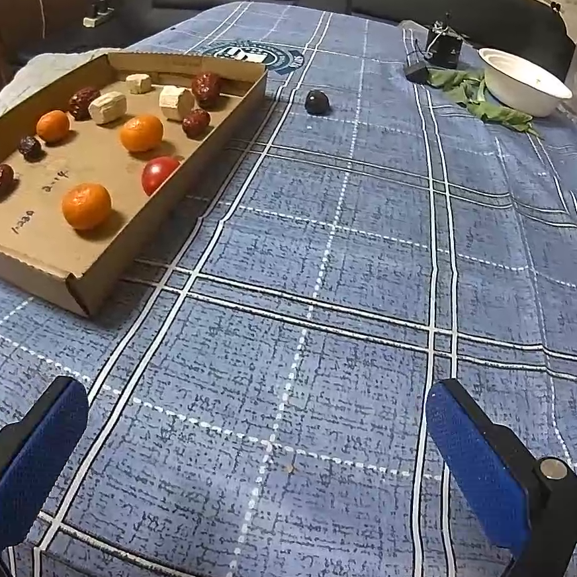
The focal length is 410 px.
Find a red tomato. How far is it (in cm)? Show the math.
Pixel: (155, 171)
Endpoints: (142, 185), (171, 156)
Size in the image = √((171 - 142)² + (185 - 156)²) = 41 px
Real size ≈ 2.8 cm
Distance = focal length · real size / size in the image = 410 · 2.8 / 41 = 28.0 cm
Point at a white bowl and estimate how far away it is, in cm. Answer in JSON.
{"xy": [526, 87], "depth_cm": 38.7}
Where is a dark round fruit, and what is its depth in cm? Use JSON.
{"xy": [316, 102], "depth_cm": 36.7}
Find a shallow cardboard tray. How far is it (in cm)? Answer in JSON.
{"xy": [22, 240], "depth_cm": 24.2}
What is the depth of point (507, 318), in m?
0.214
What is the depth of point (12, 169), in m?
0.299
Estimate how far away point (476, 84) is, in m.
0.469
